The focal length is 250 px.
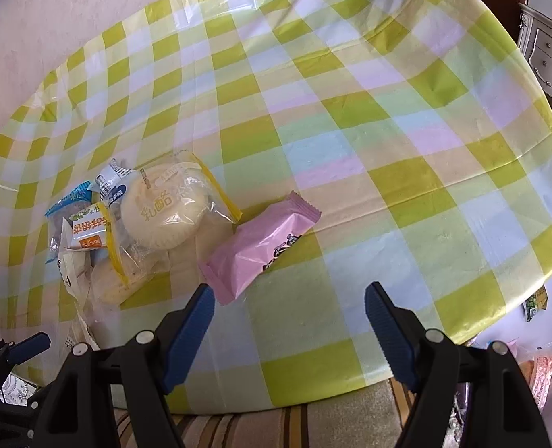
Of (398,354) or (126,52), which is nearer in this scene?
(398,354)

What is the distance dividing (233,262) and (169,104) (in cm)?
29.7

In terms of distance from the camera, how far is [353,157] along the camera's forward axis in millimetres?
196

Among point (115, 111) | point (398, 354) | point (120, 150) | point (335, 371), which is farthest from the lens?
point (115, 111)

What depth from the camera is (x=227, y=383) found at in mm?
130

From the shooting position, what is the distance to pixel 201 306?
0.325 ft

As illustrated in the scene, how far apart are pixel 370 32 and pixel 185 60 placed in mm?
312

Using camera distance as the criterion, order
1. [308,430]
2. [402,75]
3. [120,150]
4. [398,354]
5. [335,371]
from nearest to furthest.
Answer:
[398,354] < [308,430] < [335,371] < [402,75] < [120,150]

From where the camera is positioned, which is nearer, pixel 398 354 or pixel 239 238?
pixel 398 354

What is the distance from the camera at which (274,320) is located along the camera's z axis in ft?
0.478

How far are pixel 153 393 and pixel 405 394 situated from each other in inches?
5.46

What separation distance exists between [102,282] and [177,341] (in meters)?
0.140

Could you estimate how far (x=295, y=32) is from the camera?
0.313m

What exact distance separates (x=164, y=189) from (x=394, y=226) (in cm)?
15.9

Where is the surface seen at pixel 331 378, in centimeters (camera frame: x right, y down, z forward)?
(3.1, 9.0, 12.1)

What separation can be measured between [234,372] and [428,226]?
6.43 inches

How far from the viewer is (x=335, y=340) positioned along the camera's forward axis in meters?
0.132

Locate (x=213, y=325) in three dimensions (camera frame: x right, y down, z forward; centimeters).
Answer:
(-4.2, 6.7, 15.2)

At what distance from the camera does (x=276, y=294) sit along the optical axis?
0.506ft

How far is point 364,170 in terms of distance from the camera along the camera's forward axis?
18.7 centimetres

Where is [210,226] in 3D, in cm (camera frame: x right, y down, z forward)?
(-5.1, 0.2, 19.0)

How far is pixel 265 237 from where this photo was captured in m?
0.151

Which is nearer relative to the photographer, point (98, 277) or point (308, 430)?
point (308, 430)
